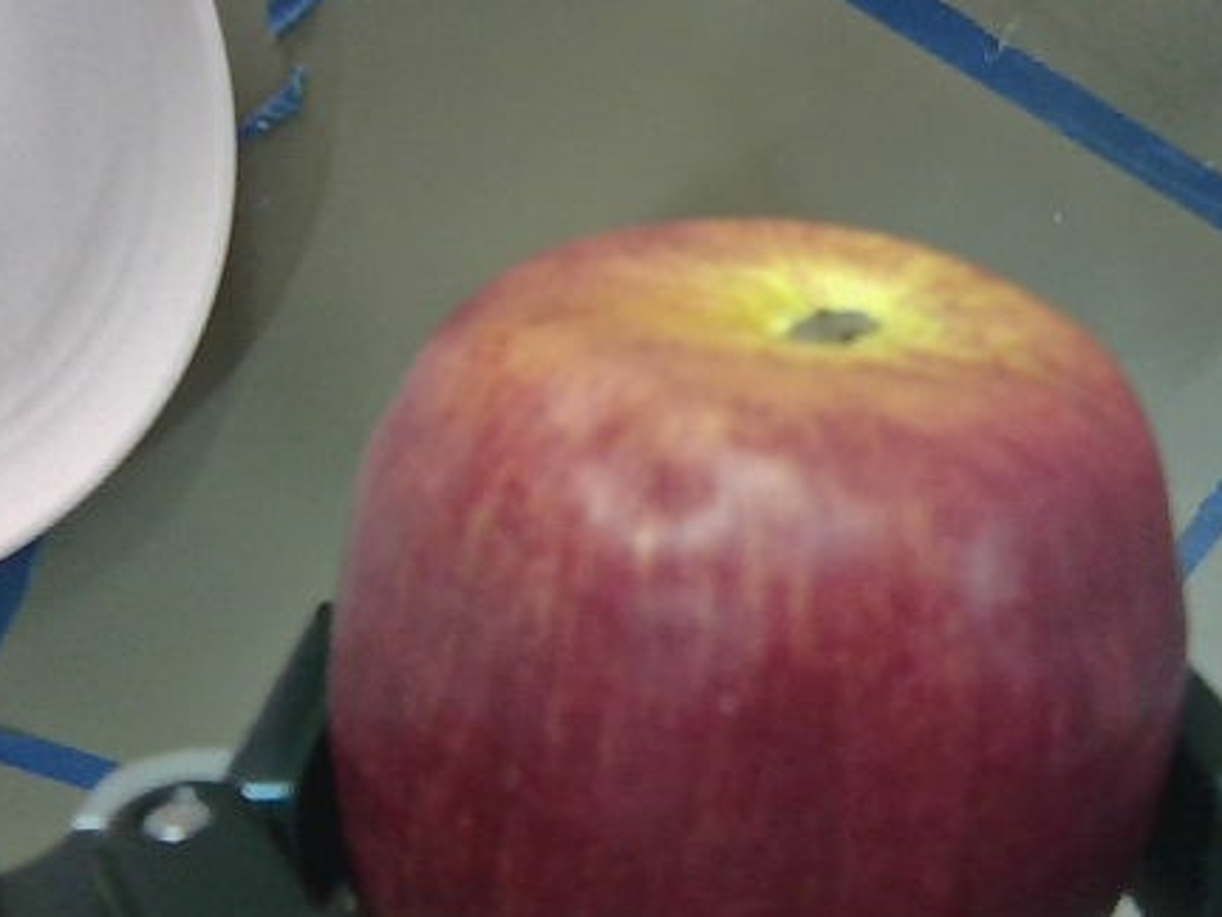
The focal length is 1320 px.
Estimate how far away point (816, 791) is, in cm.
9.6
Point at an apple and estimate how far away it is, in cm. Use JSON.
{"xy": [756, 666], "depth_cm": 9.6}
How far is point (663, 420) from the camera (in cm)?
10.5
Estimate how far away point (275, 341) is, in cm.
27.7
